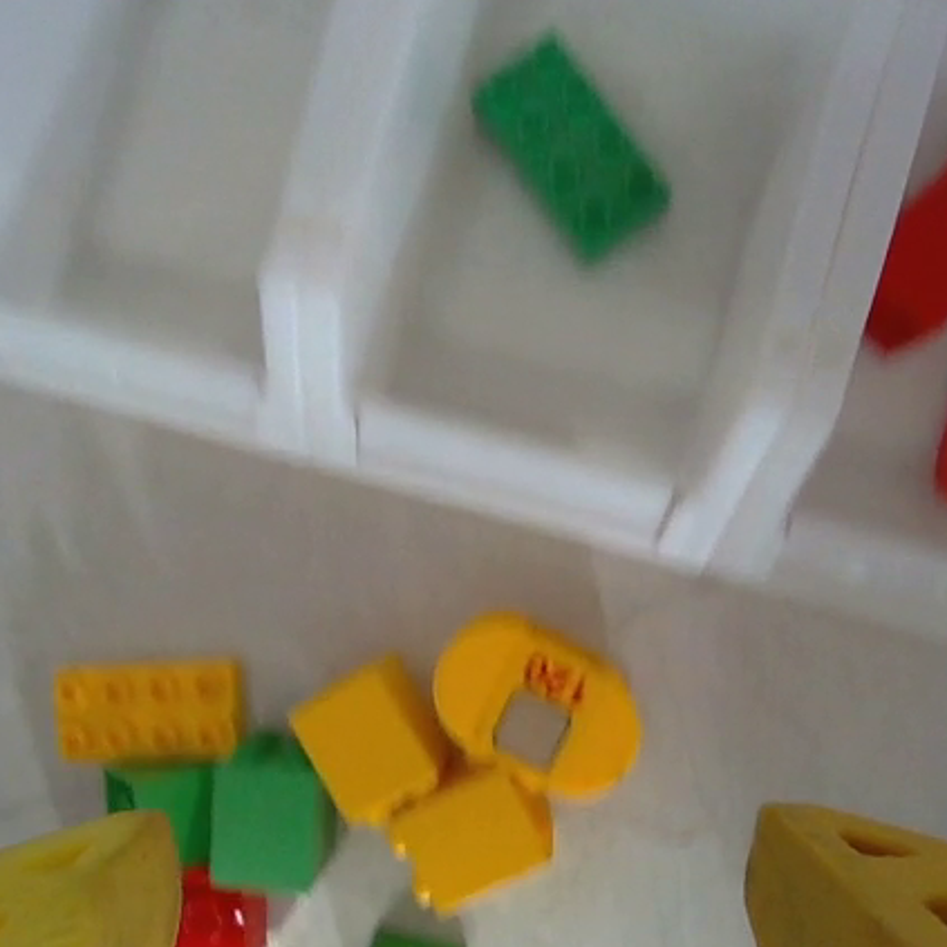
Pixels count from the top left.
how far sideways is the green brick near (569, 148) from the tool tip
Answer in cm. Return JSON. Count right as positive. -> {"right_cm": 3.4}
Horizontal alignment with the containers near (312, 321) requires moving which way, left or right? Return JSON. -> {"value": "left"}
Would the green brick near (569, 148) remain out ahead of the end effector after it moves 30cm forward? Return JSON. -> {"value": false}
camera view, up or down, to get the fingers pointed at the containers near (312, 321)
Return JSON. -> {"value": "up"}
Is the gripper going to be short of the containers near (312, 321) even after moving 9cm in the direction it points? Return JSON. -> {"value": true}
